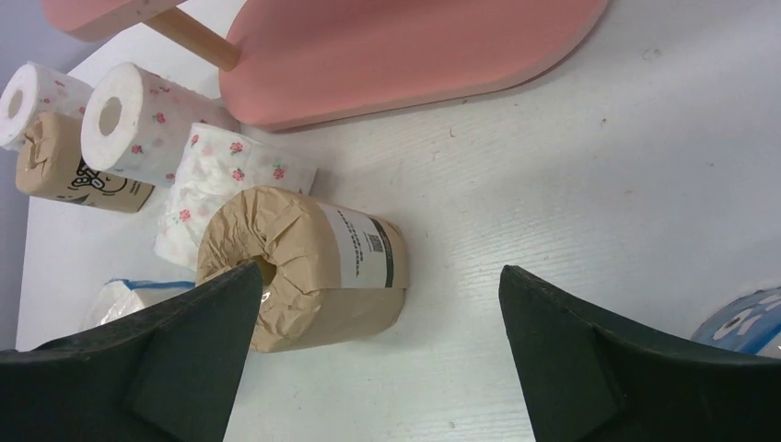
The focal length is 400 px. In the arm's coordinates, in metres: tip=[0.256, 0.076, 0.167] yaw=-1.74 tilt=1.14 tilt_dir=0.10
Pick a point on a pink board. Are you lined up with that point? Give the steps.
Pink board: at (345, 57)
Spot straight below the gripper: (494, 283)
Error right in the image ≈ -0.118 m
Error up in the image ≈ 0.204 m
Image right, in the arm's axes = (cos(yaw), sin(yaw)) = (cos(-1.74), sin(-1.74)) = (-0.168, -0.986)
Image up, in the arm's axes = (-sin(yaw), cos(yaw)) = (0.986, -0.168)
Move = error right * image right + error up * image up = -0.118 * (-0.168, -0.986) + 0.204 * (0.986, -0.168) = (0.221, 0.082) m
New position = tip + move = (0.256, 0.076) + (0.221, 0.082) = (0.477, 0.158) m
Distance to move = sqrt(0.221^2 + 0.082^2) = 0.236 m
Lined up (within 0.02 m)? 0.236 >= 0.02, so no
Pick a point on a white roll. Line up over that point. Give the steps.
White roll: at (145, 110)
Spot straight below the gripper: (494, 283)
Error right in the image ≈ -0.281 m
Error up in the image ≈ 0.157 m
Image right, in the arm's axes = (cos(yaw), sin(yaw)) = (cos(-1.74), sin(-1.74)) = (-0.168, -0.986)
Image up, in the arm's axes = (-sin(yaw), cos(yaw)) = (0.986, -0.168)
Move = error right * image right + error up * image up = -0.281 * (-0.168, -0.986) + 0.157 * (0.986, -0.168) = (0.202, 0.251) m
New position = tip + move = (0.256, 0.076) + (0.202, 0.251) = (0.458, 0.327) m
Distance to move = sqrt(0.202^2 + 0.251^2) = 0.322 m
Lined up before the move (within 0.02 m)? 0.322 >= 0.02, so no
